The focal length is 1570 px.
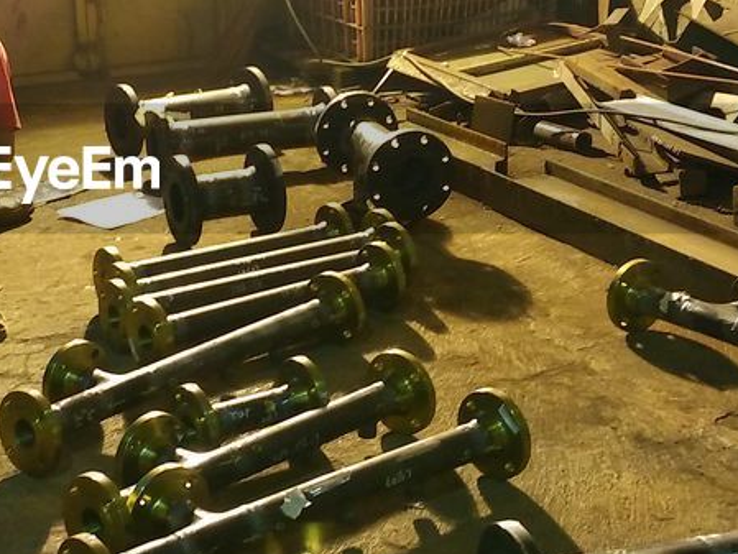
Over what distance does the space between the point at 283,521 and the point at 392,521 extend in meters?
0.39

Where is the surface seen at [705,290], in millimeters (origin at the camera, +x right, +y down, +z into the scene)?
(1111, 39, 5297)

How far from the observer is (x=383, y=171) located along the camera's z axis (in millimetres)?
5873

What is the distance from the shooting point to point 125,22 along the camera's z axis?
865 centimetres

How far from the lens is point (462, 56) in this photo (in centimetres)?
774

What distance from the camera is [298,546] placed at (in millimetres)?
3732

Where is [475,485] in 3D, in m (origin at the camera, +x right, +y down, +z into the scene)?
(0.27, 0.53, 4.04)

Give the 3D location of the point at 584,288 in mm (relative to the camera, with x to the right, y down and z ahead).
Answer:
(732, 36, 5434)

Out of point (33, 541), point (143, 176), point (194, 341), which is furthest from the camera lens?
point (143, 176)

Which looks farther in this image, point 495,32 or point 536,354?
point 495,32

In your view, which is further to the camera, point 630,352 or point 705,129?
point 705,129

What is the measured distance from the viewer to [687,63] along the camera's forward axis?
7055mm

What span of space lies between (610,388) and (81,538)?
185 cm

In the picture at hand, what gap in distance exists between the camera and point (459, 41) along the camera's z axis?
312 inches

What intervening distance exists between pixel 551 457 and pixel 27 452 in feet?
4.48

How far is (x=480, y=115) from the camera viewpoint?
265 inches

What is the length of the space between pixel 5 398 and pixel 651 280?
2004 millimetres

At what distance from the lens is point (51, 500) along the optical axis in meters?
3.96

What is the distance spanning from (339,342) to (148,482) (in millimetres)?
1484

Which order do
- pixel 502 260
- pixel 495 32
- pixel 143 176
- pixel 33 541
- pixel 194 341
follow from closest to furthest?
pixel 33 541
pixel 194 341
pixel 502 260
pixel 143 176
pixel 495 32

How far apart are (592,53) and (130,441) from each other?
4248 millimetres

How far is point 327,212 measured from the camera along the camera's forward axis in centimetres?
558
